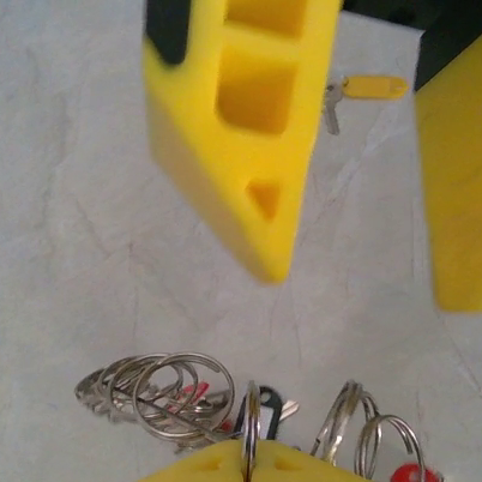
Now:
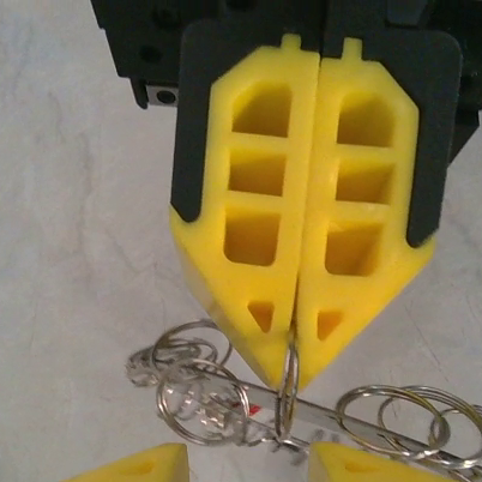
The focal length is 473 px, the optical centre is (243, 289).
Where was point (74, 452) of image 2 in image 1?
[7, 472]
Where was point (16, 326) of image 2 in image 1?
out of view
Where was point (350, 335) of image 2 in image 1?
moved
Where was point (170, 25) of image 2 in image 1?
moved
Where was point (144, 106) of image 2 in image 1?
moved
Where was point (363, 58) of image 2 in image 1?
out of view
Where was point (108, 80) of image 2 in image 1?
[96, 37]
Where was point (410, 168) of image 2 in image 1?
moved
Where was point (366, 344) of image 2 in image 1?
[386, 359]
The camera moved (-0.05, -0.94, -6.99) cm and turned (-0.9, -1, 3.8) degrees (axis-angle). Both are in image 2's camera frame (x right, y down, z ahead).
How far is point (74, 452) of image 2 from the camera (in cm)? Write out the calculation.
In image 1: (7, 472)
Lens distortion: small
Without the rotation = (7, 472) rotated by (0.9, 1, -3.8) degrees = (31, 477)
Parallax in x = 31 - 74 = -43 px
Pixels from centre = 31 - 243 = -212 px
Depth = (focal length · move right - pixels from centre · move ahead) / parallax = (473 · (-0.05) - (-212) · (-6.99)) / (-43) = (-23.65 - 1481.88) / (-43) = -1505.53 / (-43) = 35.0 cm
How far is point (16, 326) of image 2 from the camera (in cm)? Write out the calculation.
In image 1: out of view, so can't triangulate
Estimated depth ≈ 40.4 cm
